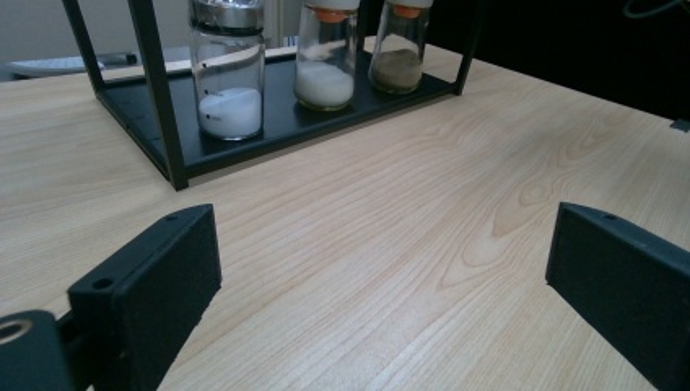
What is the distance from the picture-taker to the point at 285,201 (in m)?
0.261

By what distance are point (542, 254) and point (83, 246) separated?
0.293m

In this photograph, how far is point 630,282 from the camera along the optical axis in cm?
7.3

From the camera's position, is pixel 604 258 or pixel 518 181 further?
pixel 518 181

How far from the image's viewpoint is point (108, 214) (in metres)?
0.232

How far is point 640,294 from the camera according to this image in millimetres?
71

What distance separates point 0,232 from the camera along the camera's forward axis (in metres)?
0.210

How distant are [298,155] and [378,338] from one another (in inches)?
7.23

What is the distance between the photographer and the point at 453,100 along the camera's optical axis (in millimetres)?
473

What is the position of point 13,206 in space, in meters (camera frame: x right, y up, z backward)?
(-0.215, -0.006, -0.228)

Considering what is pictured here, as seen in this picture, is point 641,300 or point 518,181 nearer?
point 641,300

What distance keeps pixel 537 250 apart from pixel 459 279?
0.237 ft

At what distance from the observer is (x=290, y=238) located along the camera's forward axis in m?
0.231

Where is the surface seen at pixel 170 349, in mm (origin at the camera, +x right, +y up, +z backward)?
(-35, -30, -69)

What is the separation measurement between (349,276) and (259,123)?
176 millimetres

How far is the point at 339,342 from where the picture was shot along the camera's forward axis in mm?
175

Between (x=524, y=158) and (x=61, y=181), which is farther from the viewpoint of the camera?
(x=524, y=158)
